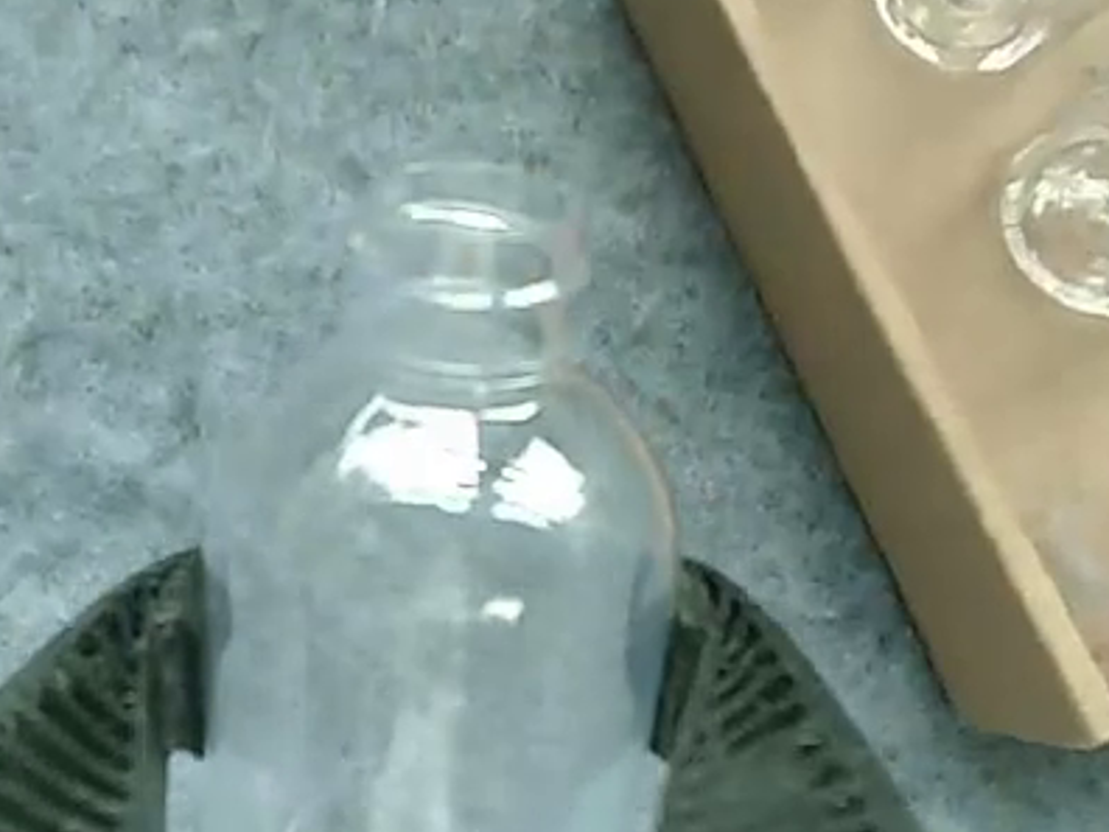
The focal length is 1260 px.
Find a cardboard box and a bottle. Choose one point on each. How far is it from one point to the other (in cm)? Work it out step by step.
Cardboard box: at (1065, 477), depth ≈ 22.6 cm
Bottle: at (441, 547), depth ≈ 11.3 cm
Gap across the image ≈ 11.3 cm
Depth gap = 22.6 − 11.3 = 11.3 cm
Distance = √(gap across the image² + depth gap²) = √(11.3² + 11.3²) = 16.0 cm
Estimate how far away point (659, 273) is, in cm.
23.2
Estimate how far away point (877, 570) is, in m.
0.223
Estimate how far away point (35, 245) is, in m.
0.226
